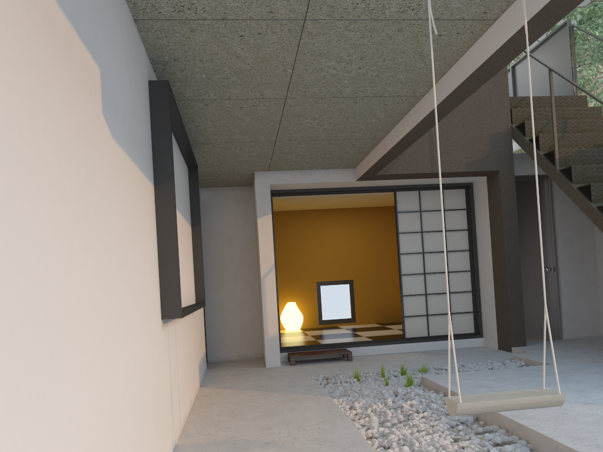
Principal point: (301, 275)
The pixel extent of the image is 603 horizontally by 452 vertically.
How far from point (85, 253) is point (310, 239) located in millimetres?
7657

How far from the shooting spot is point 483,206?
6234mm

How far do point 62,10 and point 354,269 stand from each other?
794cm

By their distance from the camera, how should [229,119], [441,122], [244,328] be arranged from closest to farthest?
[229,119] < [441,122] < [244,328]

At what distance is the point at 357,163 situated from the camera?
5.69m

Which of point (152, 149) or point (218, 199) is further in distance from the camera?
point (218, 199)

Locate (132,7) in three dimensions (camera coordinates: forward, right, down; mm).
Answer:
(2339, -762, -1203)

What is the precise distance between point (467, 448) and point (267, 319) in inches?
131

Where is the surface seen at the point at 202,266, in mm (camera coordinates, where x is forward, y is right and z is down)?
(4682, -888, -74)

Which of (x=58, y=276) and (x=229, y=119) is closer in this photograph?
(x=58, y=276)

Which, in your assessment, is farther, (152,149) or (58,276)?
(152,149)

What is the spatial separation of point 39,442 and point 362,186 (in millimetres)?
5558

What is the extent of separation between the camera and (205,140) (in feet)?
14.7

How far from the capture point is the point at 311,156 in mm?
5270

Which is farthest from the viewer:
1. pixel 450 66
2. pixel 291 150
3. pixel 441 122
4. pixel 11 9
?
pixel 441 122

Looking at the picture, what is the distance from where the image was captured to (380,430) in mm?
3172

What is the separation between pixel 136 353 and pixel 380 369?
304 cm

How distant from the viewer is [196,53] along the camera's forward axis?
2.82 metres

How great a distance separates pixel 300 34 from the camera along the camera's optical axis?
268 centimetres

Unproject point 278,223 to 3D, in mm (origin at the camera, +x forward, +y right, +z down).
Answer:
(9001, -403, -897)

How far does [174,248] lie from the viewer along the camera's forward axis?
277cm

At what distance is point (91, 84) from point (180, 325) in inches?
86.2

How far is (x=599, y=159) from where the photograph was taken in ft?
17.0
